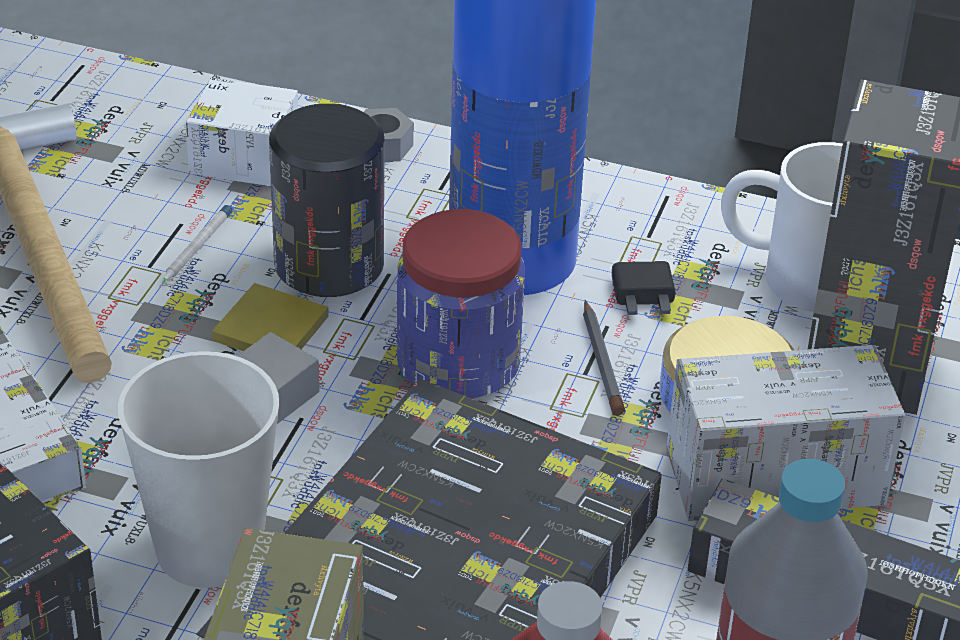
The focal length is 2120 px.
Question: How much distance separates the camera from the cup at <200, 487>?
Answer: Close to 1.14 m.

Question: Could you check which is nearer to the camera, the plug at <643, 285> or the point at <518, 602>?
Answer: Looks like the point at <518, 602>.

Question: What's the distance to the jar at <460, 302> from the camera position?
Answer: Around 1.28 m.

